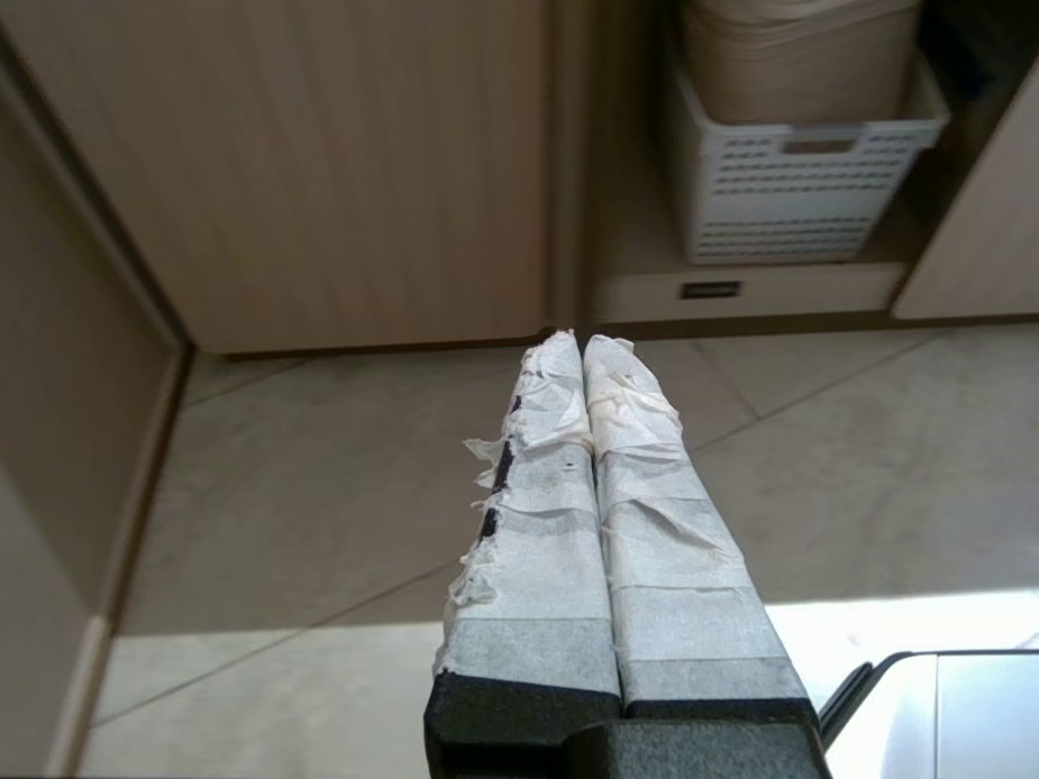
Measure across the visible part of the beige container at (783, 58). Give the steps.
Actual span: about 22.6 cm
Endpoints: (687, 58), (910, 58)
Apparent span = 910 - 687 = 223 px
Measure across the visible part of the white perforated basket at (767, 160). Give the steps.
Actual span: about 26.4 cm
Endpoints: (670, 163), (916, 156)
Apparent span = sqrt((916 - 670)^2 + (163 - 156)^2) = 246 px
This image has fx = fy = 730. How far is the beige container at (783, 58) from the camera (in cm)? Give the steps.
Depth = focal length * actual span / apparent span = 730 * 22.6 / 223 = 74.0 cm
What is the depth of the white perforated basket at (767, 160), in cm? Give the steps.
Depth = focal length * actual span / apparent span = 730 * 26.4 / 246 = 78.3 cm
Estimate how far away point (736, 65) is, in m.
0.718
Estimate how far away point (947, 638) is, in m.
0.731
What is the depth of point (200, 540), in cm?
79.8
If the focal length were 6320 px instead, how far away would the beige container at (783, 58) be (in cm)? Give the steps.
Depth = focal length * actual span / apparent span = 6320 * 22.6 / 223 = 640.5 cm
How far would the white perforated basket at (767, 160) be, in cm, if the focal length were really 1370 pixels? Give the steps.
Depth = focal length * actual span / apparent span = 1370 * 26.4 / 246 = 147.0 cm
